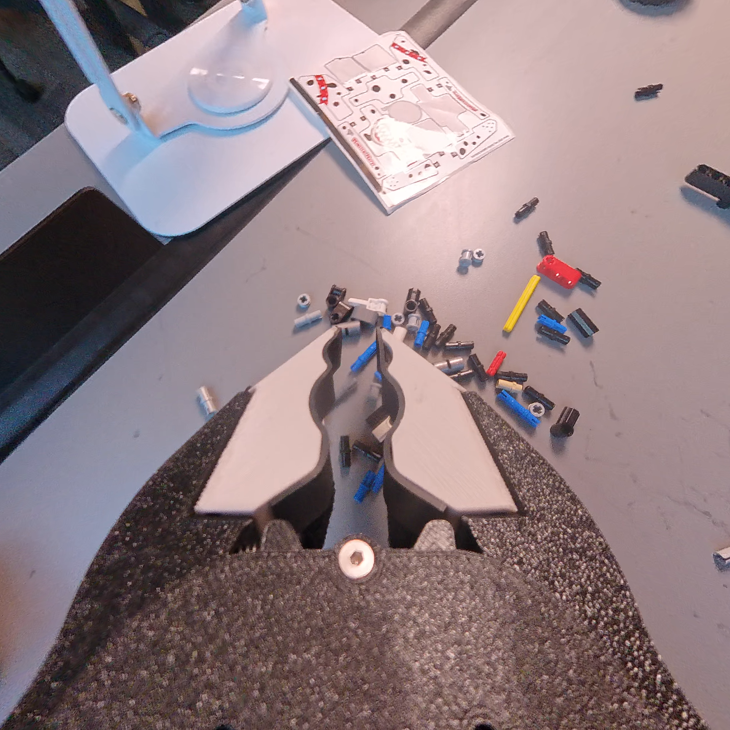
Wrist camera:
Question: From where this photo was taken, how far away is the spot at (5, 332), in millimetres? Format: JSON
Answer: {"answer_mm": 191}

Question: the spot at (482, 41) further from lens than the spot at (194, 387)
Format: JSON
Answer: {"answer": true}

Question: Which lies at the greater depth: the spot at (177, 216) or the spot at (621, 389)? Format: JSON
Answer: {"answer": "spot at (177, 216)"}

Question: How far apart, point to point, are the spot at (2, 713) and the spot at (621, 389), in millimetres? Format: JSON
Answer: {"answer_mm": 337}

